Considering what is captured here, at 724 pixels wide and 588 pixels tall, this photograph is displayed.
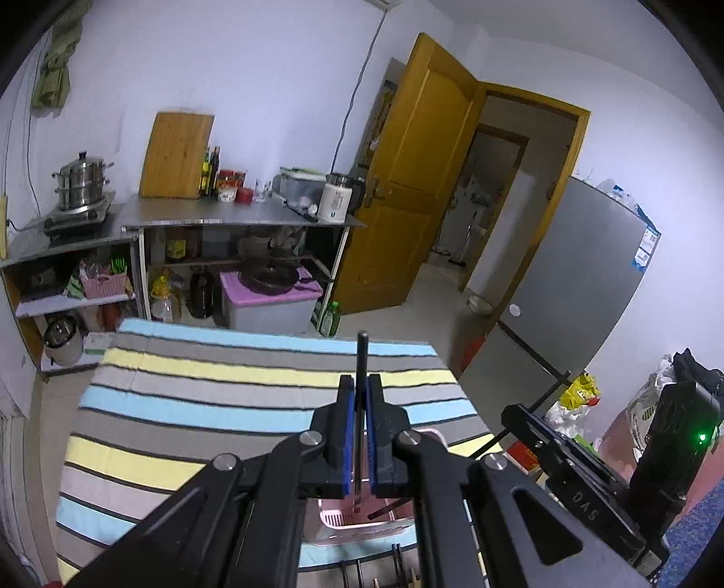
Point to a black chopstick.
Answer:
(361, 376)

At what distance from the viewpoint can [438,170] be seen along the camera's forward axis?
1.66m

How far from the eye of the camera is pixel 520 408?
16.3 centimetres

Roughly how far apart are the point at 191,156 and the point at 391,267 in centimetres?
149.5

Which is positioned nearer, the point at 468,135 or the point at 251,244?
the point at 251,244

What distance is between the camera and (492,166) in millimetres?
3007

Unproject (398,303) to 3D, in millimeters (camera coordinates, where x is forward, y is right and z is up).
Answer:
(2361, 344, 63)

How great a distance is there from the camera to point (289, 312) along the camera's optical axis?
146.3cm

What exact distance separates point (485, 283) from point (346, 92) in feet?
7.99

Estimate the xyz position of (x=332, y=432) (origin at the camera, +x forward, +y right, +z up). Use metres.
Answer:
(0.082, -0.008, -0.038)

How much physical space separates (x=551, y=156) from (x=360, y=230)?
2.26 m

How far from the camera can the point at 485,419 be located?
4.163ft

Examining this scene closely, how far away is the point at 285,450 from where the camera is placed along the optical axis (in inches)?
2.82

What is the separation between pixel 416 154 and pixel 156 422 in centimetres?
174.0

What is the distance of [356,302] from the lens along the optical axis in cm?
198.0

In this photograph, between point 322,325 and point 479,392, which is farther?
point 322,325

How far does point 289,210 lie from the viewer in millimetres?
1306

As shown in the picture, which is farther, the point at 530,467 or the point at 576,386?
the point at 530,467
